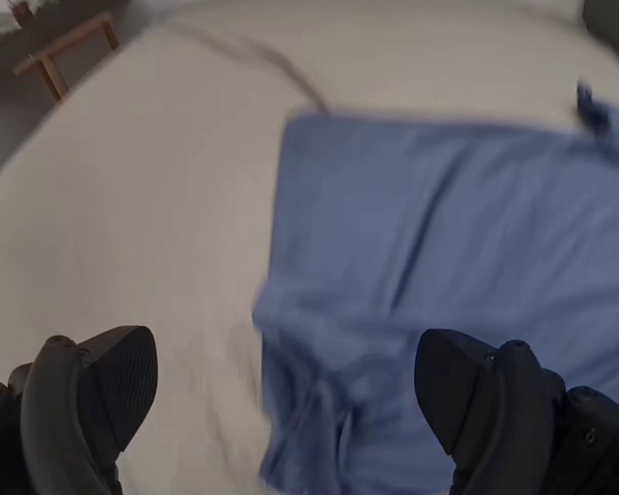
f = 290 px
How far is the spot at (258, 79) from me, looking through this camera, in cm? A rough figure will do. Answer in a sentence.
Answer:
It's roughly 40 centimeters from the lens.
How far away from the viewer does the spot at (103, 202) sit, in cm? A rough figure will do. Tell me briefly.
Answer:
Close to 29 centimeters.
How do the spot at (200, 50) and the spot at (81, 134) compare, which is closer to the camera? Answer in a sentence.
Answer:
The spot at (81, 134) sits closer.
What's the spatial distance between the spot at (110, 26) and the spot at (200, 50), in cm? A rough figure will do. Answer in a sentence.
Answer:
I get 72 centimeters.
What distance is there between the spot at (103, 202) and the spot at (345, 132), in cm? A rough figure will do. Answer in a sentence.
Answer:
That's roughly 30 centimeters.
Any idea how far the spot at (81, 134) is from the spot at (214, 336), in cm? A rough figure will do. Tell me briefly.
Answer:
roughly 46 centimeters
Quick one: depth of the spot at (110, 26), in cm? A rough figure will do. Tell me briefly.
Answer:
72 centimeters from the camera.
